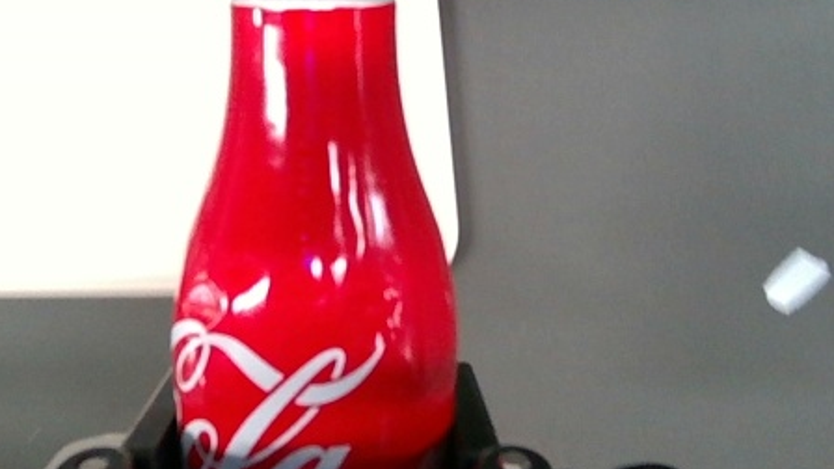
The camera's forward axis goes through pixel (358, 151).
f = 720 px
quick one: x, y, z of the small white scrap from the camera in cm? axes x right, y down, z forward.
Answer: (22.1, 6.6, 35.8)
position of the bottle wrt camera, x right, y down, z forward, units cm?
Answer: (-0.6, 1.6, 10.4)
